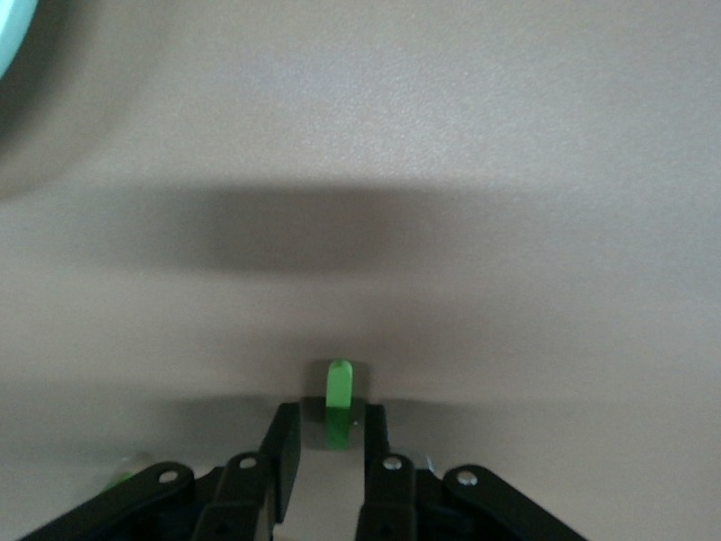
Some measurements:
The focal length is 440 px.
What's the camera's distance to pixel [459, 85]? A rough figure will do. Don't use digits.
Fourteen centimetres.
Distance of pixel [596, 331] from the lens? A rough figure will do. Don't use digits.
Fifteen centimetres.
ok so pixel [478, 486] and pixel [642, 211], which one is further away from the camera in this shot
Pixel [642, 211].
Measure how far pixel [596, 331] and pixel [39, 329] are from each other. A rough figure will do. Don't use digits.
Twenty centimetres.
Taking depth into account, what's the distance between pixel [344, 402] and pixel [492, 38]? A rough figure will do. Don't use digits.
Thirteen centimetres.
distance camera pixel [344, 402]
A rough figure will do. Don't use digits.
Fifteen centimetres.
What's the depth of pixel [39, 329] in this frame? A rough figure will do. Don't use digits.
Sixteen centimetres.
